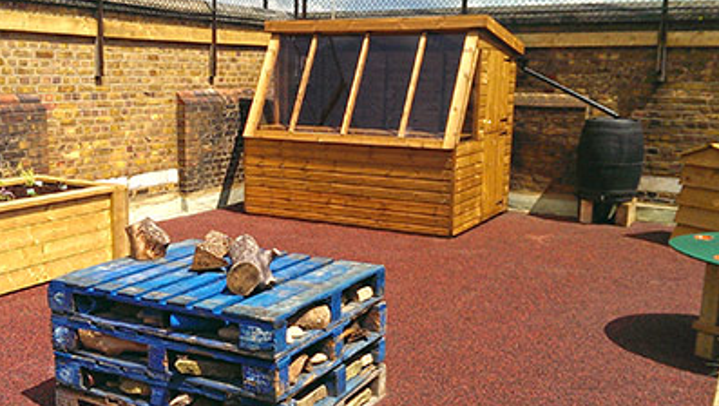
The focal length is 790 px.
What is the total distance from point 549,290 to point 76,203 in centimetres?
458

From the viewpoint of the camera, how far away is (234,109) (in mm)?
11948

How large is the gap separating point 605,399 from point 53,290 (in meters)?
3.40

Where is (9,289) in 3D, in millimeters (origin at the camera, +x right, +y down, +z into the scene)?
(-3097, 761, 6831)

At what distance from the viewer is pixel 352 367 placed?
4555mm

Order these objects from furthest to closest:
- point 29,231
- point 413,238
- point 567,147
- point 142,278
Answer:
1. point 567,147
2. point 413,238
3. point 29,231
4. point 142,278

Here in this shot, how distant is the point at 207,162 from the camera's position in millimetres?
11482

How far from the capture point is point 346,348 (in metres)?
4.51

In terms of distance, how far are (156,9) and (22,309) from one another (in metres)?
5.31

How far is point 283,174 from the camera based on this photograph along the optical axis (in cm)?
1086

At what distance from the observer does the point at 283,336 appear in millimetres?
3824

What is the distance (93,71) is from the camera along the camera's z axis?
957cm

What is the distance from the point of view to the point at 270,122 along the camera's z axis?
36.9ft

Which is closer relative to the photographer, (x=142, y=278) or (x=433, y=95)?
(x=142, y=278)

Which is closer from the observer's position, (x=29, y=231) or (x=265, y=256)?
(x=265, y=256)

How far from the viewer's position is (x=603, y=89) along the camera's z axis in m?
11.7

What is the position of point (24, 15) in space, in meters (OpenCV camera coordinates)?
(-3.68, -2.06, 8.55)

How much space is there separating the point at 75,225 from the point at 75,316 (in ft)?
10.9

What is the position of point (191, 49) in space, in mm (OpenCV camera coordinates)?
(-2416, -2193, 11299)

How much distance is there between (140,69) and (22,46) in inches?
74.8

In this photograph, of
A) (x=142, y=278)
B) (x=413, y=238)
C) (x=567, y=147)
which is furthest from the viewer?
(x=567, y=147)

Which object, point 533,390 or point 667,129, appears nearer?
point 533,390

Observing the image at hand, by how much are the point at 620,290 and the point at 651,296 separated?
0.93 ft
